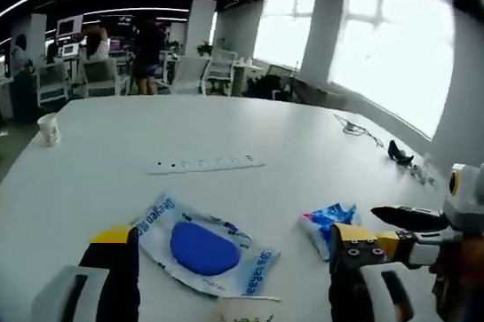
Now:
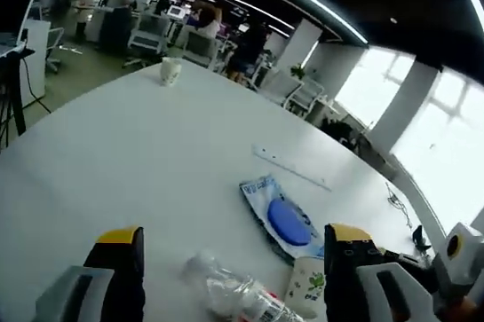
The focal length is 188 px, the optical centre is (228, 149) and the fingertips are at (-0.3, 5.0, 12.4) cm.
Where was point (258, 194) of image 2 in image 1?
[153, 229]
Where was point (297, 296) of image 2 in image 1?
out of view
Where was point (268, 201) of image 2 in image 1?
[169, 231]
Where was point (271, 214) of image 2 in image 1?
[175, 247]
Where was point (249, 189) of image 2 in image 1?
[138, 229]
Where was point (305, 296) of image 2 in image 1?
out of view
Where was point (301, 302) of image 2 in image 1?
out of view
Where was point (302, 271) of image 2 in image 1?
[223, 319]
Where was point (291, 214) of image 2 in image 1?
[204, 233]
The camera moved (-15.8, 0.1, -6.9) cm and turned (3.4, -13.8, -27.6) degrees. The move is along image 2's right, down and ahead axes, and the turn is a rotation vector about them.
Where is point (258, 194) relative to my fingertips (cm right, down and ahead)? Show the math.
In image 1: (153, 229)
Lens distortion: too large to triangulate
Depth by eye ≈ 34.1 cm
Right of the camera ≈ 5.7 cm
Down from the camera ≈ 8.5 cm
From the fingertips = (right, down, depth) − fingertips = (5.7, 8.5, 34.1) − (-0.3, 5.0, 12.4) = (6.0, 3.5, 21.7) cm
Would the fingertips close on that exact spot? no
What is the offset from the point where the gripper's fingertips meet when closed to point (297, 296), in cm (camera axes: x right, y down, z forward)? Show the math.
In image 1: out of view, so can't triangulate
Depth by eye ≈ 17.4 cm
Right of the camera ≈ 9.0 cm
Down from the camera ≈ 19.1 cm
From the fingertips = (right, down, depth) − fingertips = (9.0, 19.1, 17.4) − (-0.3, 5.0, 12.4) = (9.3, 14.1, 5.0) cm
Would the fingertips close on that exact spot? no
